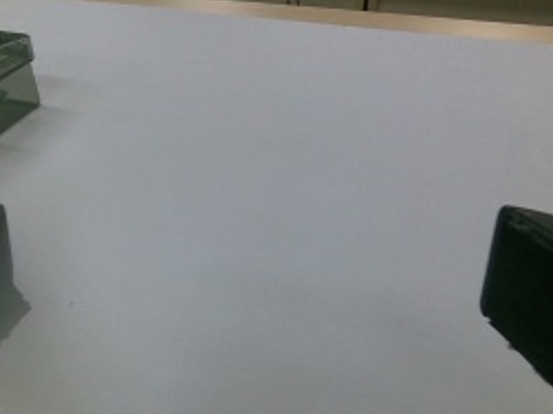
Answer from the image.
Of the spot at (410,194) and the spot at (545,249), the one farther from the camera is the spot at (410,194).
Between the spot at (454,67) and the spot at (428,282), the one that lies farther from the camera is the spot at (454,67).
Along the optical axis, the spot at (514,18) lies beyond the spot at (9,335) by 49.8 inches.
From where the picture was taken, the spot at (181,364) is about 6.5 inches away.
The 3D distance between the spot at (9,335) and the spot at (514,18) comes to 62.3 inches.
